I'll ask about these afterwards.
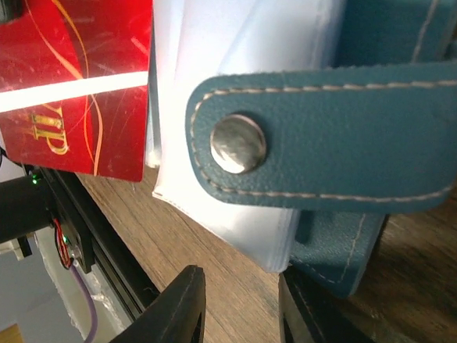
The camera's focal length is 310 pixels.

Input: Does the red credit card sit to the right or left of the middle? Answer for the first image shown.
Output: left
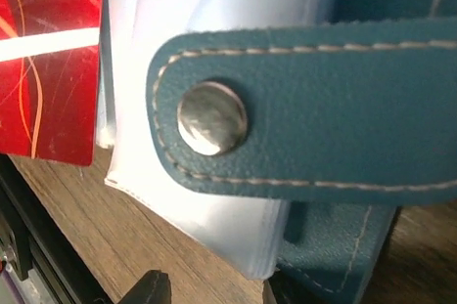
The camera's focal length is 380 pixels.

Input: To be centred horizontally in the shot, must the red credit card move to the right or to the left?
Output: right
